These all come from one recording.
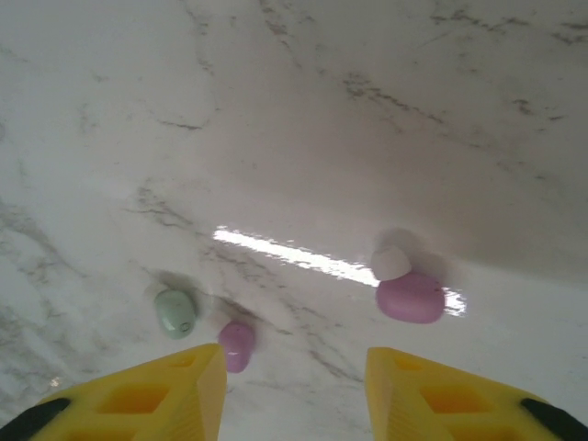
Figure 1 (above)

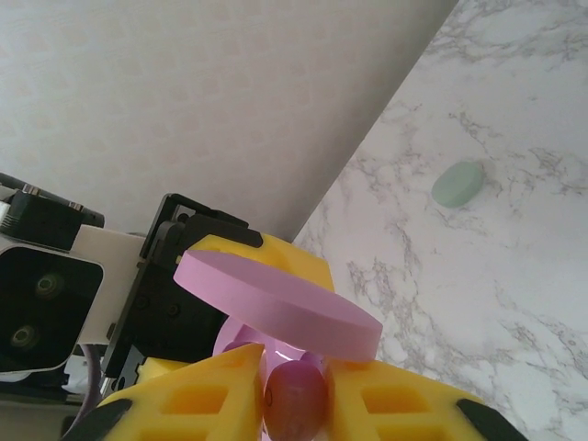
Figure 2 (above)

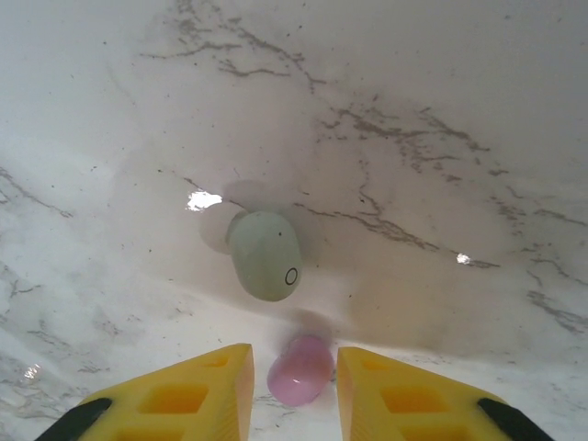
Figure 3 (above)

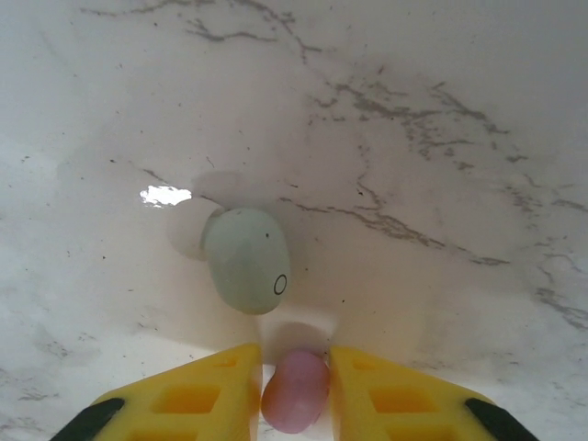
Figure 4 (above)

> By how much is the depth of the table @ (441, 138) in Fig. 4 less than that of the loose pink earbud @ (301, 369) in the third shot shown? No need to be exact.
3 centimeters.
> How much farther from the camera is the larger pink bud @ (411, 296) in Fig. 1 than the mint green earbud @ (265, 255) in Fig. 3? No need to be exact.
3 centimeters.
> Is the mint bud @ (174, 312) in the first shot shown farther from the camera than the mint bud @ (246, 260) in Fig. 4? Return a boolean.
True
